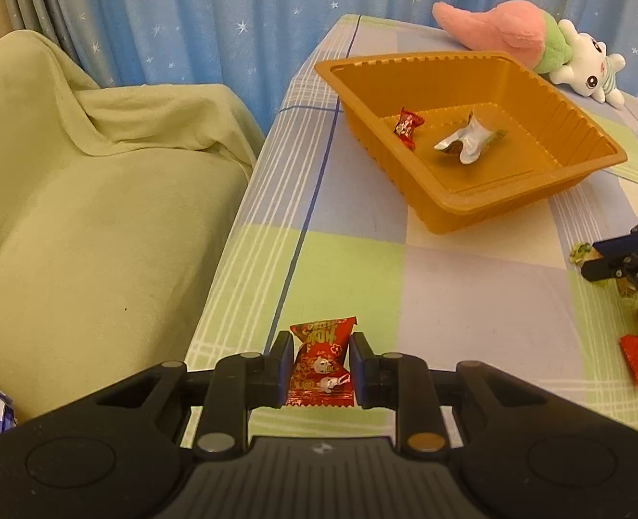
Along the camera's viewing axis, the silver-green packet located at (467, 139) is 30 centimeters out.
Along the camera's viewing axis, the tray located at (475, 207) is 20 centimeters out.
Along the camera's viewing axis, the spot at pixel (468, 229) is 27 centimeters out.
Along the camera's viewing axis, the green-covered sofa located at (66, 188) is 79 centimeters out.
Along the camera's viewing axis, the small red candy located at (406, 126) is 33 centimeters out.
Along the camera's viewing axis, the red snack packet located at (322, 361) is 14 centimeters out.
